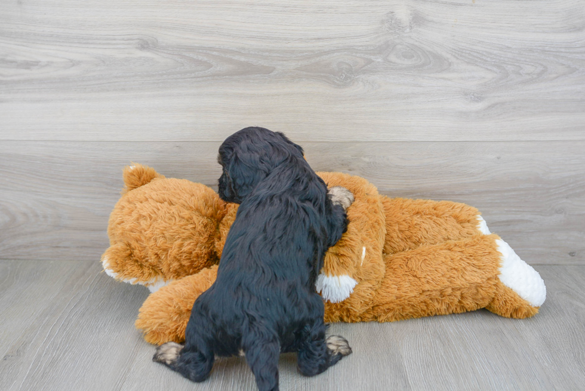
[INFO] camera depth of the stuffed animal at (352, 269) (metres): 0.768
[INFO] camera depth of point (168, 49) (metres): 0.880
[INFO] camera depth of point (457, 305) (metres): 0.814
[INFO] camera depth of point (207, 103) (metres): 0.898
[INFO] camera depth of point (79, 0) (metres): 0.869
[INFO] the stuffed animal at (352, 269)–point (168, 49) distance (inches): 16.4
